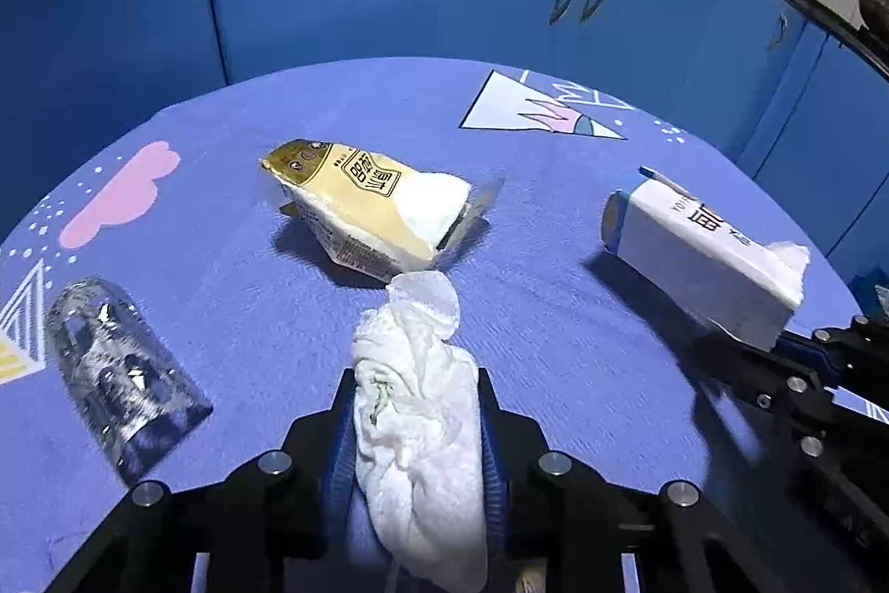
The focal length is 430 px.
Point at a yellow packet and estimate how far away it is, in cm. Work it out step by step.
Position in the image: (369, 213)
Opposite edges: (283, 188), (460, 241)
Size in the image = sqrt((460 - 283)^2 + (241 - 188)^2) = 185 px
Physical size ≈ 6.9 cm
Distance = focal length * physical size / size in the image = 430 * 6.9 / 185 = 16.0 cm
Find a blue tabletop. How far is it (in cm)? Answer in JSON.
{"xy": [251, 310], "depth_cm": 15.6}
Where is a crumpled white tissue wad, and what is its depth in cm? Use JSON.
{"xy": [417, 427], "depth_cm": 9.7}
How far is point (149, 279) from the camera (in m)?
0.16
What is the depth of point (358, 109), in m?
0.24
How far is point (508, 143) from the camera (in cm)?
23.3
